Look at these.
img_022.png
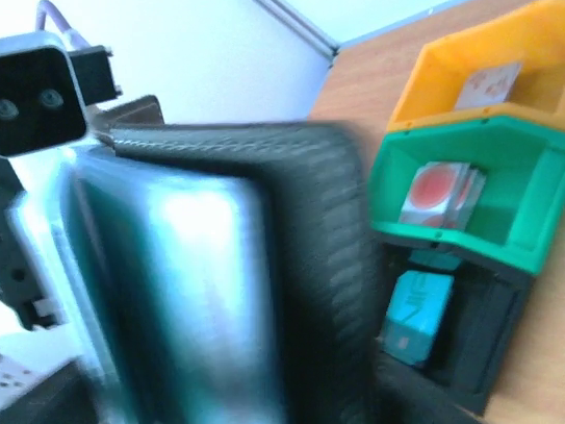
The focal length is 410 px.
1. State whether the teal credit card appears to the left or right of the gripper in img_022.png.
right
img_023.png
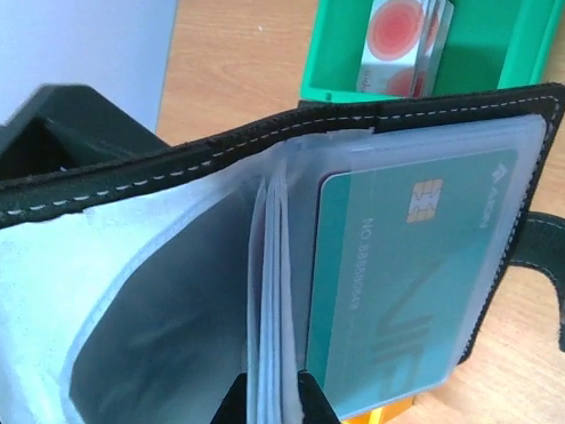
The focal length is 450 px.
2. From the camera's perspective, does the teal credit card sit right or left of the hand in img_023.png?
right
